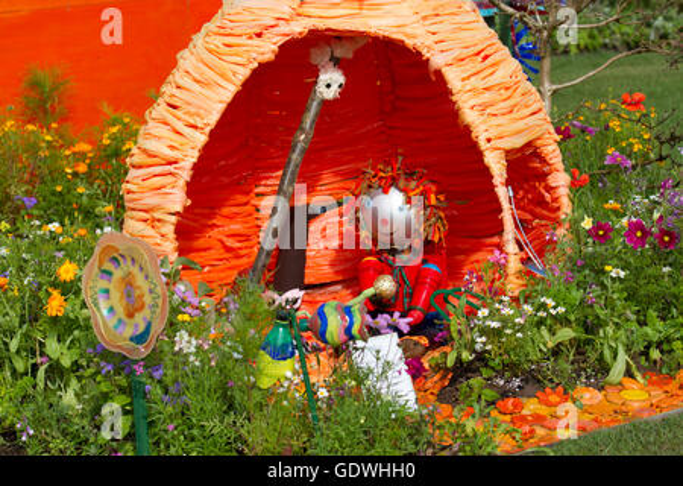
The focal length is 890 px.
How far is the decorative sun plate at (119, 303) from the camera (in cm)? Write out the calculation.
Opposite edges: (105, 232), (143, 358)
Physical size ≈ 36.5 cm
Size in the image = sqrt((143 - 105)^2 + (358 - 232)^2) = 132 px
Depth = focal length * physical size / size in the image = 890 * 36.5 / 132 = 246.1 cm
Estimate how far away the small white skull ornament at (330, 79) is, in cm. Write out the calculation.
Opposite edges: (329, 62), (329, 100)
Physical size ≈ 16.4 cm
Size in the image = 100 - 62 = 38 px
Depth = focal length * physical size / size in the image = 890 * 16.4 / 38 = 384.1 cm
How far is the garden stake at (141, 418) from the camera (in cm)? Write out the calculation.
Opposite edges: (134, 370), (140, 455)
Physical size ≈ 25.1 cm
Size in the image = sqrt((140 - 134)^2 + (455 - 370)^2) = 85 px
Depth = focal length * physical size / size in the image = 890 * 25.1 / 85 = 262.8 cm
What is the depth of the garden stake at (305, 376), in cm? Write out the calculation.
Opposite edges: (291, 310), (317, 427)
Physical size ≈ 37.9 cm
Size in the image = sqrt((317 - 291)^2 + (427 - 310)^2) = 120 px
Depth = focal length * physical size / size in the image = 890 * 37.9 / 120 = 281.1 cm
